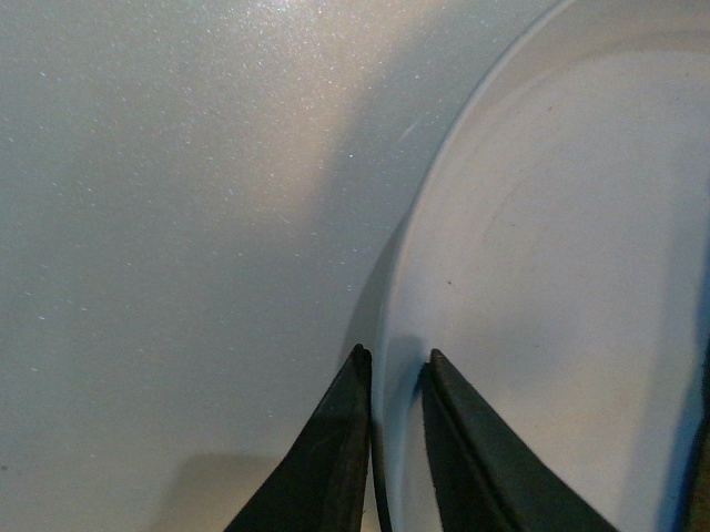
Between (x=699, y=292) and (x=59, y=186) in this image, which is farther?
(x=699, y=292)

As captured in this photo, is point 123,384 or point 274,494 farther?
point 123,384

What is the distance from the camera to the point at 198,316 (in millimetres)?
106

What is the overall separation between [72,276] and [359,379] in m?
0.071

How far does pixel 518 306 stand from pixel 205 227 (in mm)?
78

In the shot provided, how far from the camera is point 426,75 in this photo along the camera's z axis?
0.111 m

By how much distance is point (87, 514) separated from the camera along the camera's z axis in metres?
0.104

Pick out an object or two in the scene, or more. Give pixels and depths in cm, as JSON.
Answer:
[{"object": "plate", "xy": [533, 277], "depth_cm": 10.9}]

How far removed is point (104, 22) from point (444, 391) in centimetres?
11.0

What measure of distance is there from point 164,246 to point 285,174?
0.110 ft

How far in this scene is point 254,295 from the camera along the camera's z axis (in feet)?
0.353

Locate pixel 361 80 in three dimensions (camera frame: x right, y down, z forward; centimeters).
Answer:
(0.2, -4.7, 10.9)

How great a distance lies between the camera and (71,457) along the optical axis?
0.103 m

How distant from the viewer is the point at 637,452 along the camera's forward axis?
0.118 meters

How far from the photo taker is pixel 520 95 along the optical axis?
0.105 metres

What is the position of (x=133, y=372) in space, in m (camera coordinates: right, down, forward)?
(-0.053, 0.024, 0.105)

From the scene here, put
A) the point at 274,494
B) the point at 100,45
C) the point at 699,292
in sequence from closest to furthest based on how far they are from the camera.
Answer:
the point at 274,494 → the point at 100,45 → the point at 699,292

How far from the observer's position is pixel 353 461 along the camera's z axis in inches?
2.76
